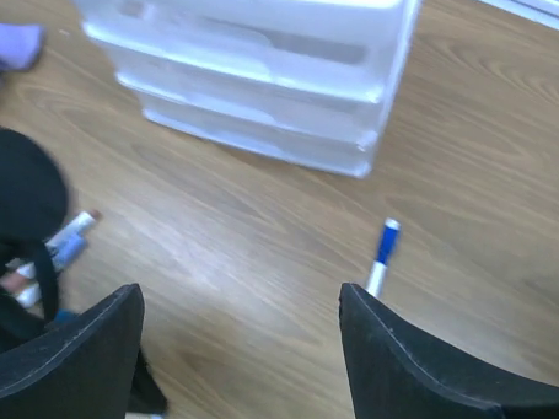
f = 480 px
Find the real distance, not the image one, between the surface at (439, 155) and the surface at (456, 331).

16.1 centimeters

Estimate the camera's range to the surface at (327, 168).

45.6 centimeters

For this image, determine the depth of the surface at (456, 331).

40.7 centimeters

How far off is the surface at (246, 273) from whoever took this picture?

44.0 centimeters

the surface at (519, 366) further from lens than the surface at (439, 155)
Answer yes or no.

no

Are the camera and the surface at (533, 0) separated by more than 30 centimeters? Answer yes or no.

yes

